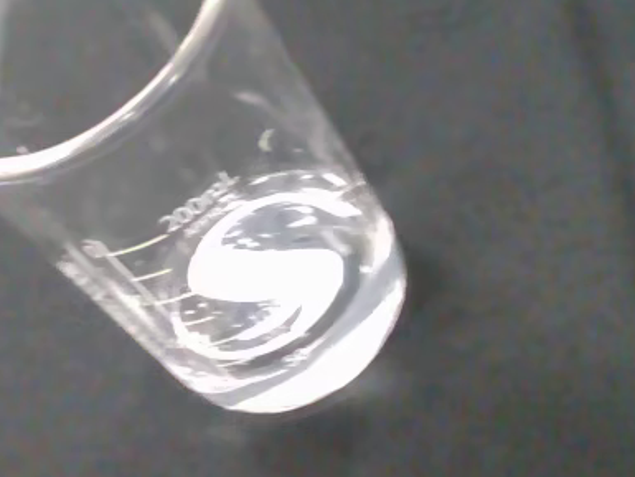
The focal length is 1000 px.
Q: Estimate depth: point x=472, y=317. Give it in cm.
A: 23.6 centimeters
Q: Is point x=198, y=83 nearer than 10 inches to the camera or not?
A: yes
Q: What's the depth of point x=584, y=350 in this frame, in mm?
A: 220 millimeters
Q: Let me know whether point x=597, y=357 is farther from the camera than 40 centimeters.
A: no
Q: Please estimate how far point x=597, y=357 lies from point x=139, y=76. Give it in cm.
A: 11.6 centimeters
